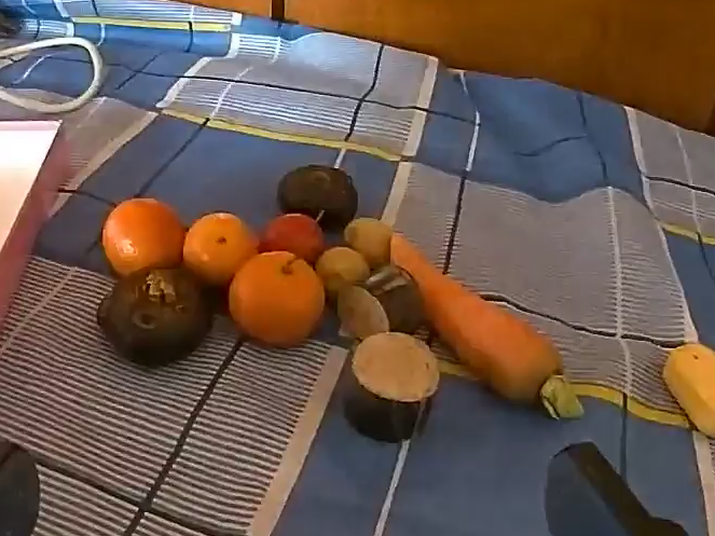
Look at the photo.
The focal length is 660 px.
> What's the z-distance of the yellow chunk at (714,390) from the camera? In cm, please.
The depth is 24.5 cm.
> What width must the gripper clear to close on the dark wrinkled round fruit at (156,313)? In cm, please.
I'd put it at 4.5 cm.
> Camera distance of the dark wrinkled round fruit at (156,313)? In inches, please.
Depth: 10.4 in.
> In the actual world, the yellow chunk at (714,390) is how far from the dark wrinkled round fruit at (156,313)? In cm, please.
About 24.5 cm, straight-line.
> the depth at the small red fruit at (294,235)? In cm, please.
I'd say 30.0 cm.
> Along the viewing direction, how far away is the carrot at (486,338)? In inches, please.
I'd estimate 10.3 in.
